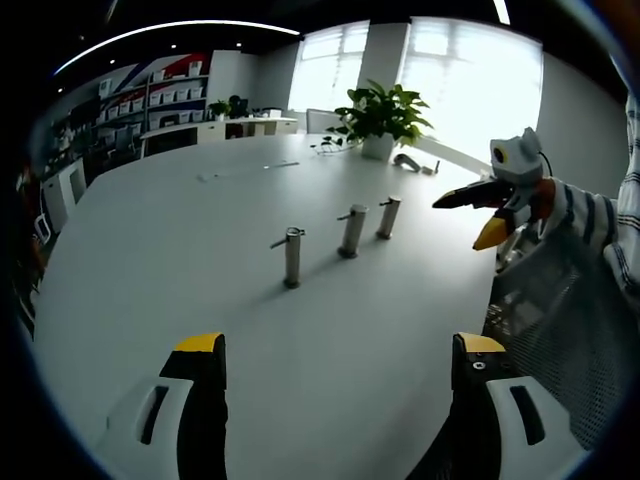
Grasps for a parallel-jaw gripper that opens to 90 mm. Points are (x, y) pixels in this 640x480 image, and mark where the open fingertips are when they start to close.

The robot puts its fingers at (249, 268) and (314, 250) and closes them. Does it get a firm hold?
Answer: Yes

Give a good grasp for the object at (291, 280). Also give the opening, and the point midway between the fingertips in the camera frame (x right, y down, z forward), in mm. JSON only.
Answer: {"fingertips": [[283, 245], [304, 271]], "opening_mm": 42, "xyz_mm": [-40, 13, 199]}

